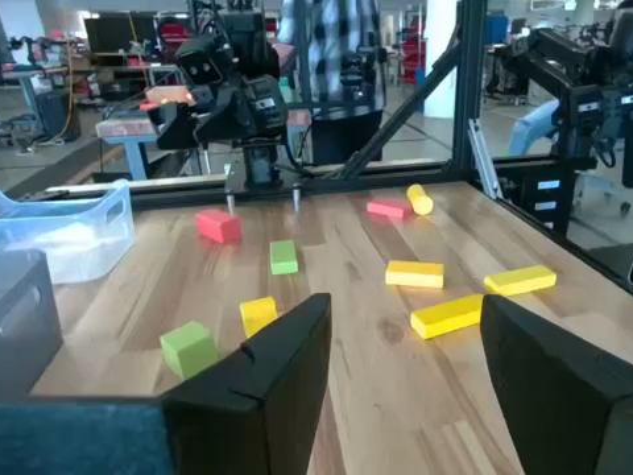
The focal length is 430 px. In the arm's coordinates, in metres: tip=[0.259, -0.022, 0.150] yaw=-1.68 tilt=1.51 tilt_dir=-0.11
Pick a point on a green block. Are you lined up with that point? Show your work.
Green block: at (189, 347)
Going straight down, the gripper lands: below the picture
Offset right in the picture: about -0.160 m
Offset up in the picture: about 0.178 m
Picture right, in the arm's axes = (cos(yaw), sin(yaw)) = (cos(-1.68), sin(-1.68)) = (-0.109, -0.994)
Picture up, in the arm's axes = (-sin(yaw), cos(yaw)) = (0.994, -0.109)
Move = offset right * picture right + offset up * picture up = -0.160 * (-0.109, -0.994) + 0.178 * (0.994, -0.109) = (0.194, 0.140) m
Goal = tip + move = (0.259, -0.022) + (0.194, 0.140) = (0.453, 0.118) m
Length of the move = sqrt(0.194^2 + 0.140^2) = 0.239 m
Lined up (within 0.02 m)? 0.239 >= 0.02, so no
